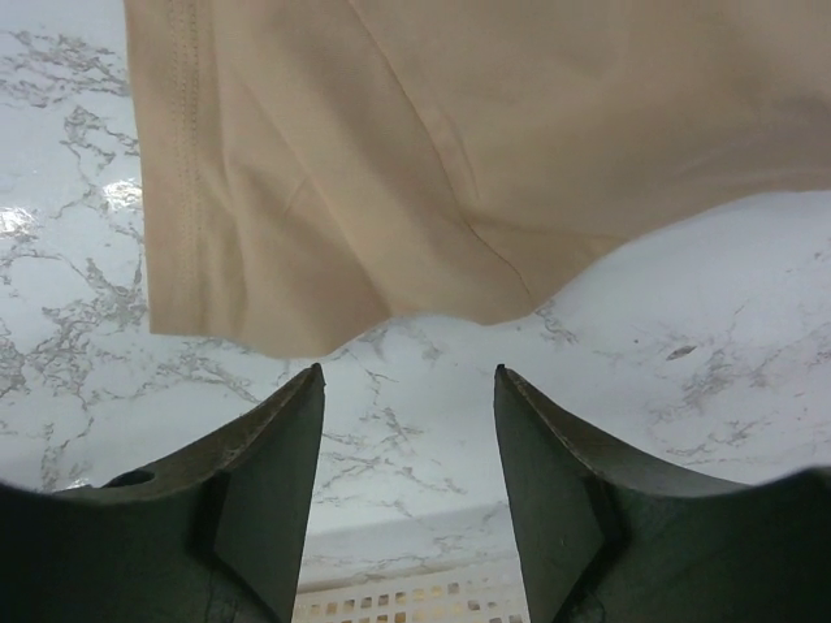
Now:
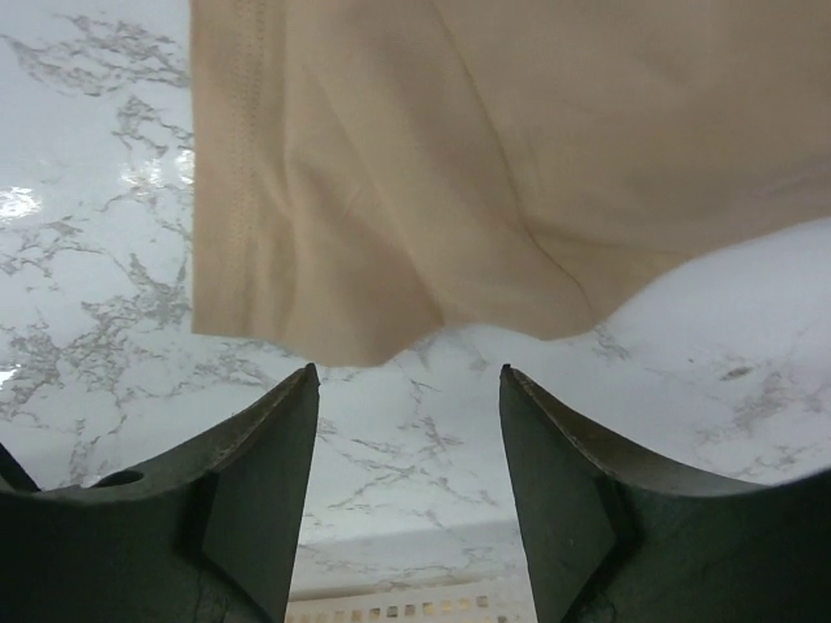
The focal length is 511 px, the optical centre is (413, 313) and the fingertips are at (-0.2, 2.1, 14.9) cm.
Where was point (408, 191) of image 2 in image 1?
[346, 188]
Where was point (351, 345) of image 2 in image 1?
[305, 339]
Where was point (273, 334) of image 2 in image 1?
[230, 332]
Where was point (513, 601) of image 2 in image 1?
[484, 588]
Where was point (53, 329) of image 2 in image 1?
[16, 335]
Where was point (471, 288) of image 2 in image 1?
[415, 278]
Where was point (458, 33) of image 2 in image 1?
[379, 34]
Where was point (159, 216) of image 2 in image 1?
[112, 221]
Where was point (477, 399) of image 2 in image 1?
[434, 388]
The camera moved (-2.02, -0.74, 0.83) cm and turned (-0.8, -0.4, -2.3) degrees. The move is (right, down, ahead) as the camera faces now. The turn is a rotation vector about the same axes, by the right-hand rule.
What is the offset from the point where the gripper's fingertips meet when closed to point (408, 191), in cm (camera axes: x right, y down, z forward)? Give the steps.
Match in image 1: (346, 188)
Lens distortion: small
Corrected for the turn = (346, 188) rotated by (0.8, 0.4, 2.3) degrees = (355, 178)
Parallax in x = 355 − 408 = -53 px
Pixels from centre = 355 − 413 = -58 px
Depth = (focal length × move right − pixels from centre × move ahead) ÷ parallax = (511 × (-2.02) − (-58) × 0.83) ÷ (-53) = (-1032.22 − (-48.14)) ÷ (-53) = -984.08 ÷ (-53) = 18.6 cm
Right of the camera = (x − centre x) × depth ÷ focal length = (408 − 413) × 18.6 ÷ 511 = -0.2 cm
Down from the camera = (y − centre y) × depth ÷ focal length = (191 − 313) × 18.6 ÷ 511 = -4.4 cm
Offset = (right, down, depth) − fingertips = (-0.2, -4.4, 18.6) − (-0.2, 2.1, 14.9) = (0.0, -6.5, 3.7) cm
Between the fingers? no
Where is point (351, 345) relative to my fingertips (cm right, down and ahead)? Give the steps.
Match in image 1: (305, 339)
Lens distortion: small
Corrected for the turn = (305, 339) rotated by (0.8, 0.4, 2.3) degrees = (308, 328)
Parallax in x = 308 − 351 = -43 px
Pixels from centre = 308 − 413 = -105 px
Depth = (focal length × move right − pixels from centre × move ahead) ÷ parallax = (511 × (-2.02) − (-105) × 0.83) ÷ (-43) = (-1032.22 − (-87.15)) ÷ (-43) = -945.07 ÷ (-43) = 22.0 cm
Right of the camera = (x − centre x) × depth ÷ focal length = (351 − 413) × 22.0 ÷ 511 = -2.7 cm
Down from the camera = (y − centre y) × depth ÷ focal length = (345 − 313) × 22.0 ÷ 511 = 1.4 cm
Offset = (right, down, depth) − fingertips = (-2.7, 1.4, 22.0) − (-0.2, 2.1, 14.9) = (-2.5, -0.7, 7.1) cm
Between the fingers? no
